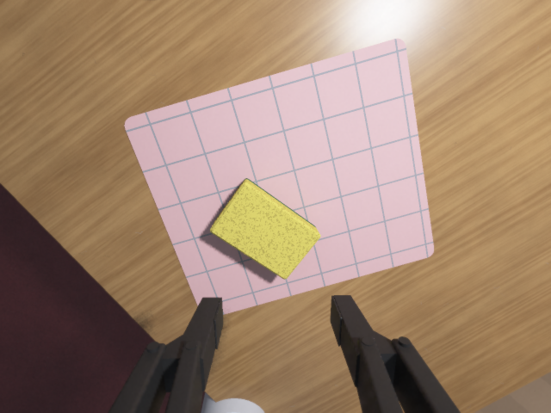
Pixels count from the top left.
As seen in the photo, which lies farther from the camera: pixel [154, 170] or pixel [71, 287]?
pixel [71, 287]
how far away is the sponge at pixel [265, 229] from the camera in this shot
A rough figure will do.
around 266 mm
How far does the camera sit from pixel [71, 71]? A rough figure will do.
around 250 mm
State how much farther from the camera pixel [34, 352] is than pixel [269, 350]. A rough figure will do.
around 987 mm
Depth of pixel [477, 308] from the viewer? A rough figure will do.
around 337 mm
